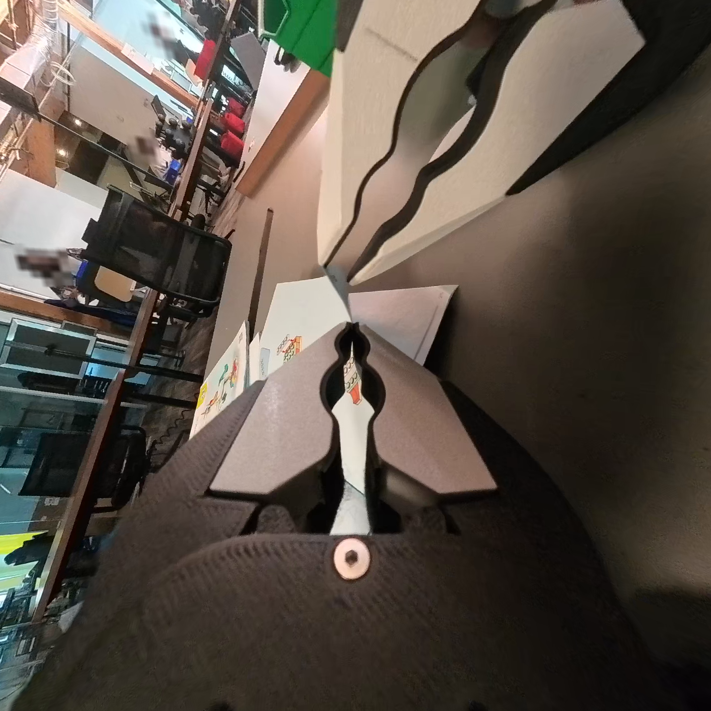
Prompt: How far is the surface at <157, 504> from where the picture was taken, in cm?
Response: around 6.2 centimetres

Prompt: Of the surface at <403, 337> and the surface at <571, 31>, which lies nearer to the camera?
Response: the surface at <571, 31>

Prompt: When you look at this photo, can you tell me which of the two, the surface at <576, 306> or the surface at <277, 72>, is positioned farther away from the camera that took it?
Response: the surface at <277, 72>

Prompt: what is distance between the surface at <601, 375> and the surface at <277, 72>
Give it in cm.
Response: around 75.3 centimetres

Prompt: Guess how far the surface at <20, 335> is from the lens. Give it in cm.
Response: around 140.0 centimetres

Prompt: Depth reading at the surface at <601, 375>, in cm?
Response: around 10.2 centimetres

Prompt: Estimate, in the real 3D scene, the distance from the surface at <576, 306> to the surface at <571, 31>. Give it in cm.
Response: around 7.9 centimetres

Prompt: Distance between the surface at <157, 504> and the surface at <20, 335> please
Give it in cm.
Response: around 203.9 centimetres

